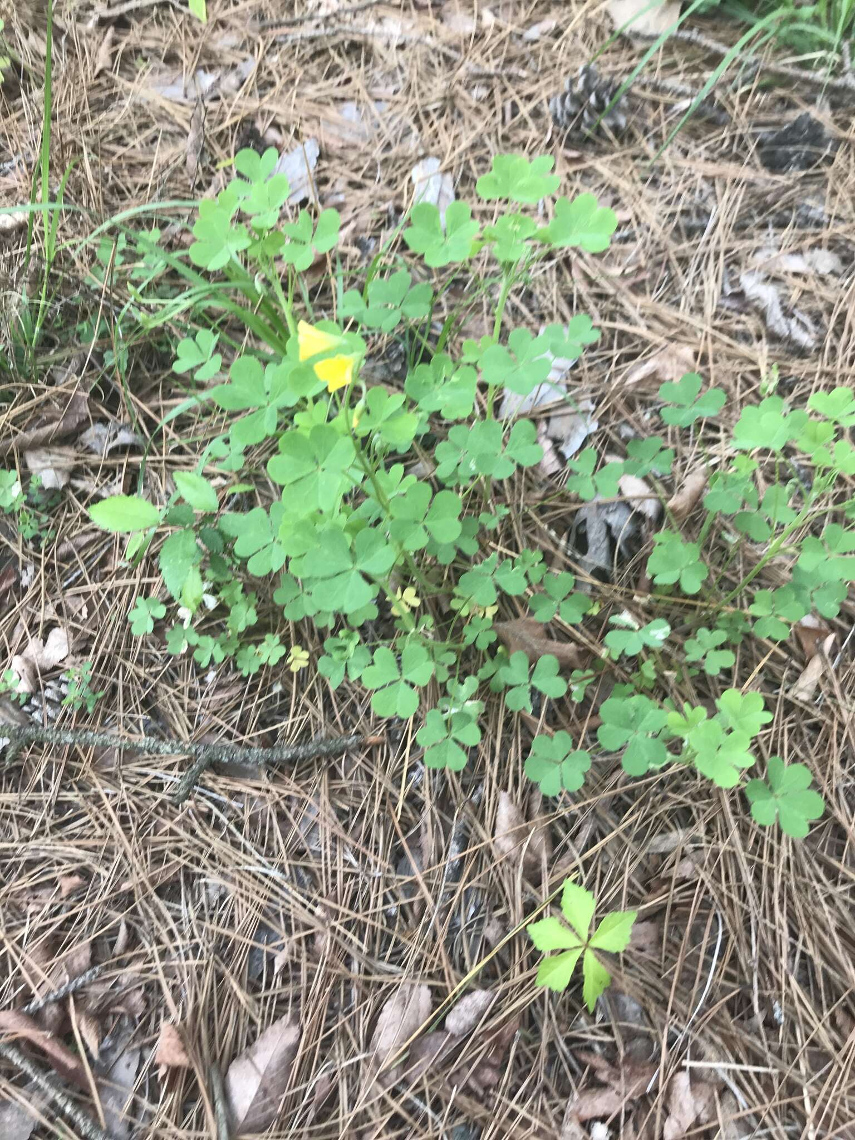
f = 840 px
Please report the distance between the lens and the brown fallen leaf seen at (x=263, y=1075). In centimeters, please. Use a full sentence. -> Relative to the camera, the brown fallen leaf seen at (x=263, y=1075) sits at a depth of 31.6 centimetres.
I'm trying to figure out if the small seedling seen at (x=579, y=943) or the pine cone seen at (x=587, y=104) is closer to the camera. Which? Use a full sentence. -> Looking at the small seedling seen at (x=579, y=943) and the pine cone seen at (x=587, y=104), the camera sits closer to the small seedling.
how about point (x=608, y=601), is it farther than 70 centimetres from the camera
Reply YES or NO. -> NO
